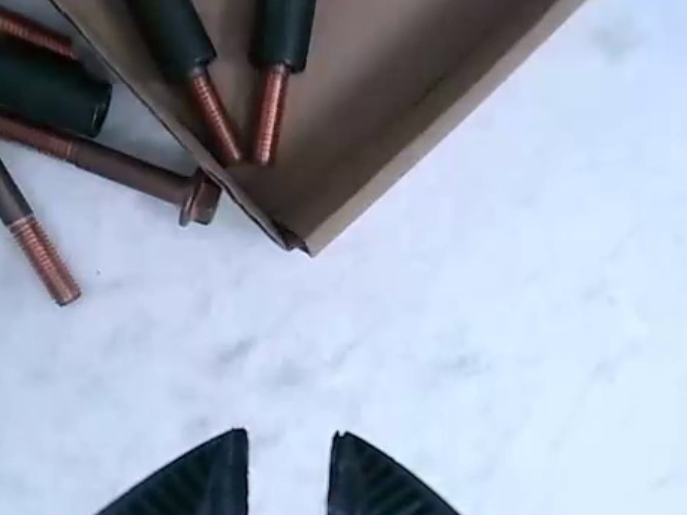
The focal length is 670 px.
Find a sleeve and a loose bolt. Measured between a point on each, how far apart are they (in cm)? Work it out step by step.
Sleeve: pixel (44, 84), depth ~ 20.2 cm
Loose bolt: pixel (3, 189), depth ~ 21.1 cm
Offset across the image ~ 3.3 cm
Depth offset = 21.1 - 20.2 = 0.9 cm
Distance = sqrt(offset across the image**2 + depth offset**2) = sqrt(3.3**2 + 0.9**2) = 3.4 cm
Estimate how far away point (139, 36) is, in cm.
21.3
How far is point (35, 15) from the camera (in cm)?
21.1
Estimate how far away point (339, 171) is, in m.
0.23
